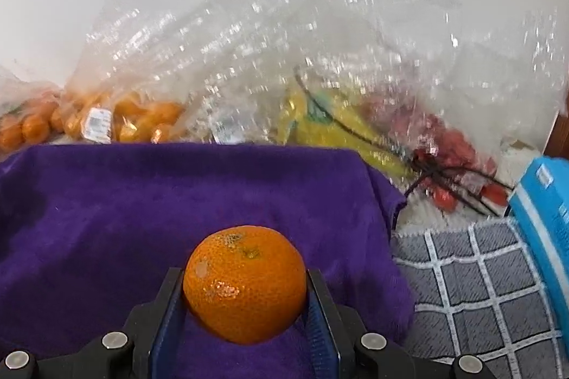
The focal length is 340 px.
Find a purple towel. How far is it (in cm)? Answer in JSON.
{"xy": [88, 226], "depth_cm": 25.8}
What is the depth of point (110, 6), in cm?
29.9
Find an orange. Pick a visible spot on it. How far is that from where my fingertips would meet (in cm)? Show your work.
Where the fingertips would meet: at (246, 284), depth ≈ 12.9 cm
Orange: at (244, 277), depth ≈ 9.8 cm
Ahead = object depth - fingertip depth = 9.8 - 12.9 = -3.1 cm
Right of the fingertips ≈ -0.1 cm
Down from the fingertips ≈ -1.1 cm
Distance = √(ahead² + right² + down²) = √((-3.1)² + (-0.1)² + (-1.1)²) = 3.3 cm
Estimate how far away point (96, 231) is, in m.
0.253
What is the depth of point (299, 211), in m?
0.259
